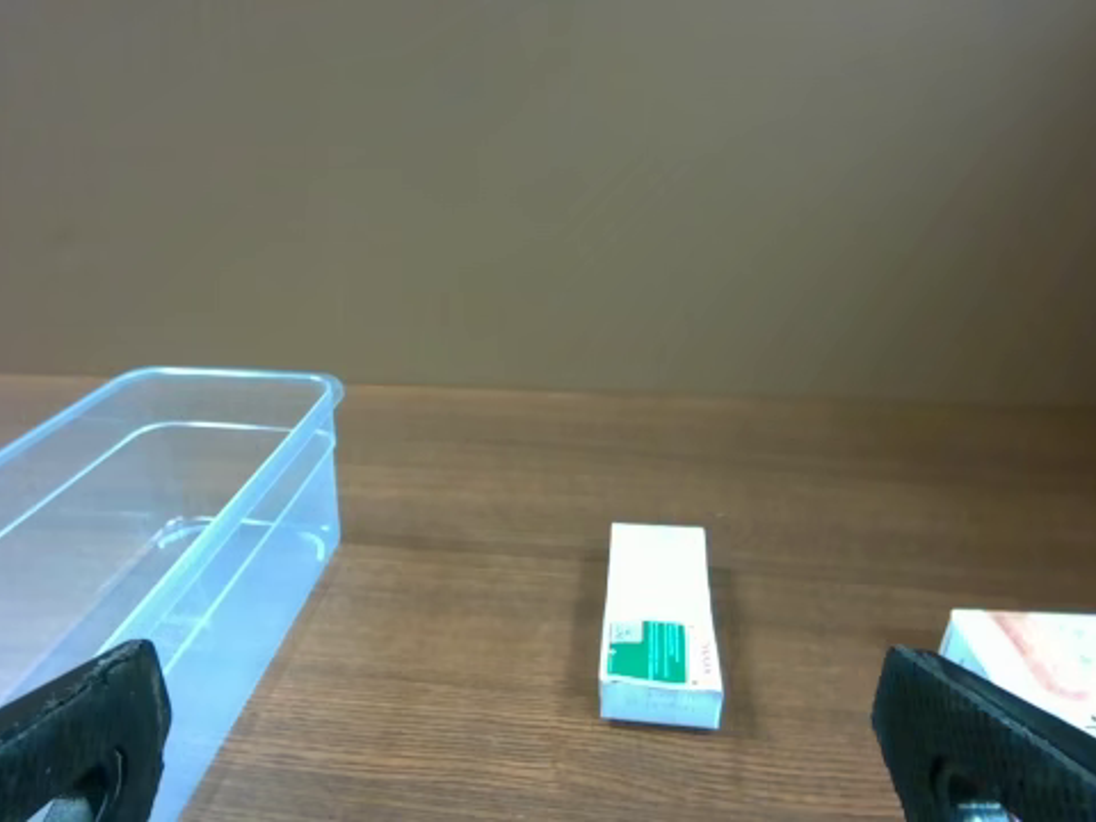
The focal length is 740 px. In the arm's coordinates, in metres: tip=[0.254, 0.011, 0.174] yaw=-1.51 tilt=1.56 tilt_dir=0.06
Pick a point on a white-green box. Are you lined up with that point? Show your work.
White-green box: at (663, 688)
Where the gripper would land, going straight down: below the picture
Error right in the picture: about 0.051 m
Error up in the picture: about 0.157 m
Picture right, in the arm's axes = (cos(yaw), sin(yaw)) = (cos(-1.51), sin(-1.51)) = (0.061, -0.998)
Picture up, in the arm's axes = (-sin(yaw), cos(yaw)) = (0.998, 0.061)
Move = error right * picture right + error up * picture up = 0.051 * (0.061, -0.998) + 0.157 * (0.998, 0.061) = (0.160, -0.041) m
Target = tip + move = (0.254, 0.011) + (0.160, -0.041) = (0.414, -0.030) m
Length of the move = sqrt(0.160^2 + (-0.041)^2) = 0.165 m
Lined up (within 0.02 m)? 0.165 >= 0.02, so no
